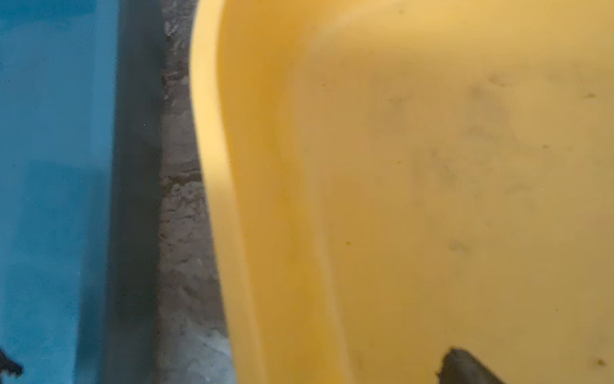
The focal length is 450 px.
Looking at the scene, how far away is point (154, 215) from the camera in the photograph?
139 millimetres

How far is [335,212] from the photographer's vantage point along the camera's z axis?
5.89 inches

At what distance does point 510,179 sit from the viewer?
0.146m

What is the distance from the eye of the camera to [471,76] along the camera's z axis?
14.7 centimetres

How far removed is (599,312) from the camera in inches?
5.66

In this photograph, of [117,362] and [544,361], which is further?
[544,361]

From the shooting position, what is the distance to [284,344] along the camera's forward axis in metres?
0.109

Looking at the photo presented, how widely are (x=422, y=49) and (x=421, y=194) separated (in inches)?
1.69

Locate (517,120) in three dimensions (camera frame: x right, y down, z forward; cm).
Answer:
(6.1, -2.1, 14.6)

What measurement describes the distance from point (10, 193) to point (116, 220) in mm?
91

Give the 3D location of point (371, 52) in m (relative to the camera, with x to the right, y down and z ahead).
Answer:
(0.020, -0.043, 0.150)

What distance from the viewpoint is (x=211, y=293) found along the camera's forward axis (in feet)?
0.500

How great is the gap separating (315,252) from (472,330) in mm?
48

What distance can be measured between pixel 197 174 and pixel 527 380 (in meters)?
0.111

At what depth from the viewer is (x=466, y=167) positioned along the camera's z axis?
147 millimetres

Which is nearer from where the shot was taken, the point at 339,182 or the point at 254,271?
the point at 254,271
